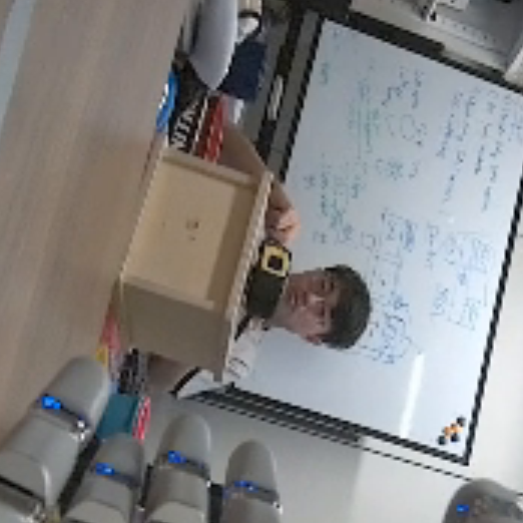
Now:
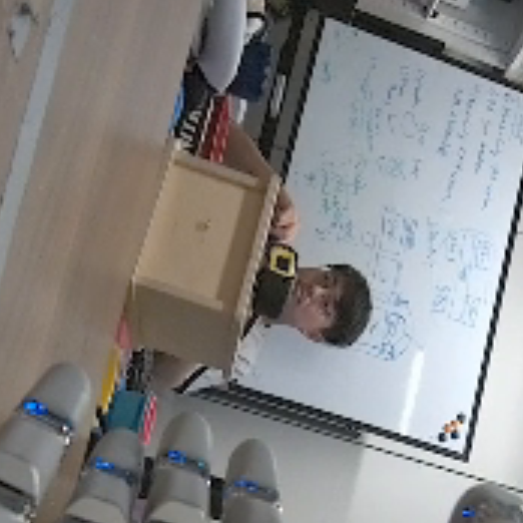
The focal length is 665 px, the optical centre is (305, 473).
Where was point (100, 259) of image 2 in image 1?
[81, 255]
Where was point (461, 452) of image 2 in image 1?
[461, 455]
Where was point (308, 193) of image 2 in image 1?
[306, 196]
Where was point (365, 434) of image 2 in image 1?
[363, 437]
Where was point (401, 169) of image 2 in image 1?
[400, 172]
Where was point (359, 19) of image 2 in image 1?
[359, 21]
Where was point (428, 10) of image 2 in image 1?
[427, 12]
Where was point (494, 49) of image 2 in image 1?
[494, 51]
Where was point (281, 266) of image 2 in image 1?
[273, 265]
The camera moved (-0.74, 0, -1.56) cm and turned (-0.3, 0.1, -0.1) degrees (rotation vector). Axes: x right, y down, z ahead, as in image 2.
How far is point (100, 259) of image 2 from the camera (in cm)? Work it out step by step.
Same point in image 1: (81, 255)
Lens distortion: small, but non-square pixels can throw off triangulation
Depth by eye ≈ 41.2 cm
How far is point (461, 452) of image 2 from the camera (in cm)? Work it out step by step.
Same point in image 1: (461, 455)
Lens distortion: small
With the camera's turn undone = (461, 455) rotated by (0.3, -0.1, 0.1) degrees = (460, 452)
Parallax in x = 460 − 461 = -1 px, too small to triangulate
Depth by eye ≈ 209.9 cm
